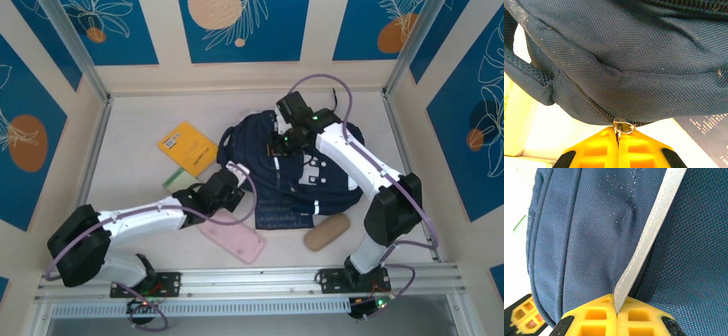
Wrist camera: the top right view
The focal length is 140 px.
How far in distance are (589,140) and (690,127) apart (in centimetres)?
14.4

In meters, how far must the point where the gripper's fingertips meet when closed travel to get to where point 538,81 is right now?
0.074

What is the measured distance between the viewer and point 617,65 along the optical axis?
0.206 ft

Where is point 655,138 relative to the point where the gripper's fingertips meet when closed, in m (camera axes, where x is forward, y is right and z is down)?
(0.083, 0.048, 0.036)

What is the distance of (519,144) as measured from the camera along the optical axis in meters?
0.195

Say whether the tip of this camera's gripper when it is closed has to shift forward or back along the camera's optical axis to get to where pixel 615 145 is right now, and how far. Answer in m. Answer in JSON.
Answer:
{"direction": "back", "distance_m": 0.026}

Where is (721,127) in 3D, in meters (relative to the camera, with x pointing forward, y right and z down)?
(0.160, 0.124, 0.053)

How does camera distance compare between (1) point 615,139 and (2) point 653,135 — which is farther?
(2) point 653,135

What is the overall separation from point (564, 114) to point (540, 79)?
0.115 meters

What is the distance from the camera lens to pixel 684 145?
0.549 feet

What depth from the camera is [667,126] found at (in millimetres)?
179

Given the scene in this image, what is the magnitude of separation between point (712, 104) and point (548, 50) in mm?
79

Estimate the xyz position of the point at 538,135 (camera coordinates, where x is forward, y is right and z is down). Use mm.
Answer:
(206, -117, 78)

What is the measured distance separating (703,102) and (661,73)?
2.3 cm

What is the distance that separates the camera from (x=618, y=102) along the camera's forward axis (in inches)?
2.77

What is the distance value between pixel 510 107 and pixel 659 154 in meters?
0.245

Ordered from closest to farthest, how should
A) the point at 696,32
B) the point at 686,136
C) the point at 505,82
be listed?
the point at 696,32, the point at 686,136, the point at 505,82

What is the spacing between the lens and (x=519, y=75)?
10.8cm

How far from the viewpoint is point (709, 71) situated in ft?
0.193

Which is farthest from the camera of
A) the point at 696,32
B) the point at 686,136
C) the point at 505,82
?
the point at 505,82

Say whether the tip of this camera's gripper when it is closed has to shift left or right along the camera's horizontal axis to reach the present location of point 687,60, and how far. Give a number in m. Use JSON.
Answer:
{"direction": "right", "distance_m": 0.028}

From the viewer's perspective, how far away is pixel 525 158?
187 mm

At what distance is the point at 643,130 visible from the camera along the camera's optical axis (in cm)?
18.2

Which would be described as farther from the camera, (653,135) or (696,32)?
(653,135)

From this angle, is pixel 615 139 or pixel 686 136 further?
pixel 686 136

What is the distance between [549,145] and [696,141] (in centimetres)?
19.6

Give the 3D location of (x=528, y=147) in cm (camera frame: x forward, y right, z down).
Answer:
(20.2, -13.0, 9.6)
